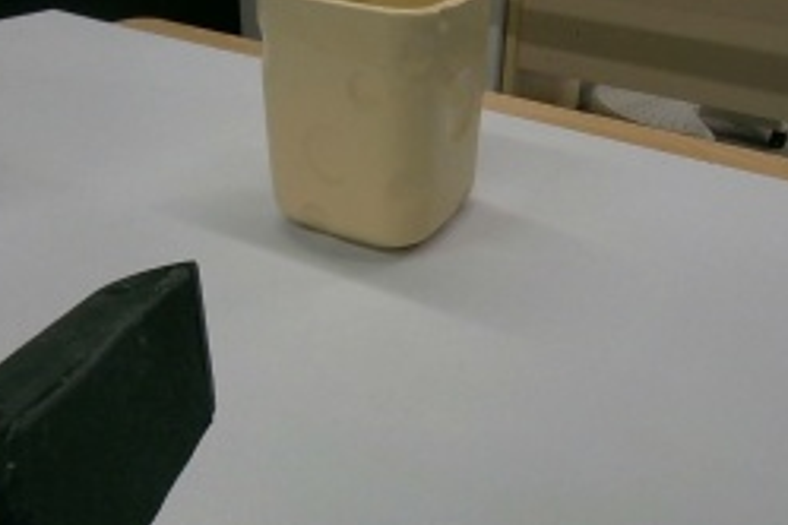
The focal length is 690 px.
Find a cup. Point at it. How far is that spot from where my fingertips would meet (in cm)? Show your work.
Where the fingertips would meet: at (524, 282), depth ≈ 11.2 cm
Cup: at (375, 30), depth ≈ 25.7 cm
Ahead = object depth − fingertip depth = 25.7 − 11.2 = 14.5 cm
Right of the fingertips ≈ -4.4 cm
Down from the fingertips ≈ -8.6 cm
Straight-line distance = √(ahead² + right² + down²) = √(14.5² + (-4.4)² + (-8.6)²) = 17.4 cm
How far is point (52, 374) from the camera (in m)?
0.064
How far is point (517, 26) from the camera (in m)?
1.563
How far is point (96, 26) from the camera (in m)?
0.607
